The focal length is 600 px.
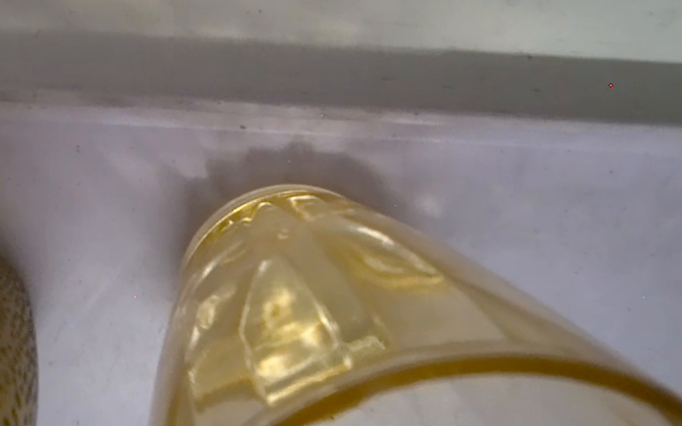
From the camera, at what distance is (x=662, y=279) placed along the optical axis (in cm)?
19.1

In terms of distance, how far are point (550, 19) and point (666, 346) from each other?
0.294ft

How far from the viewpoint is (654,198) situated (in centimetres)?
18.2

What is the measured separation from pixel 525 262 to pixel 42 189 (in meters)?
0.126

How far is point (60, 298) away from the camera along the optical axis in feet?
0.495

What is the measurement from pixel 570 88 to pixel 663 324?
6.7 centimetres

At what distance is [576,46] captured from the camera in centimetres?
16.7

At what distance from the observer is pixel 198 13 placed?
14.0 centimetres

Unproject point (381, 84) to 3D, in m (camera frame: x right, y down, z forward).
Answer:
(0.008, -0.030, 0.158)

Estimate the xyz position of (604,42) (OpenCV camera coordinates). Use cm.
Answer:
(5.9, -3.9, 16.8)

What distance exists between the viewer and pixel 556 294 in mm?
185

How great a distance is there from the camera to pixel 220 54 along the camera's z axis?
5.68 inches

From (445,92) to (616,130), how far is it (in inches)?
1.58

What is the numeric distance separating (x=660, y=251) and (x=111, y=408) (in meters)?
0.149

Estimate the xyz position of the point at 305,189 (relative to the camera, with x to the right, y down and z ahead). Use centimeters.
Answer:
(-1.0, -0.6, 15.8)

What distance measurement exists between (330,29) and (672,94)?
0.084 meters

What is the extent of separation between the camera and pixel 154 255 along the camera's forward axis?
0.154 m

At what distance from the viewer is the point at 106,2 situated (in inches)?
5.23
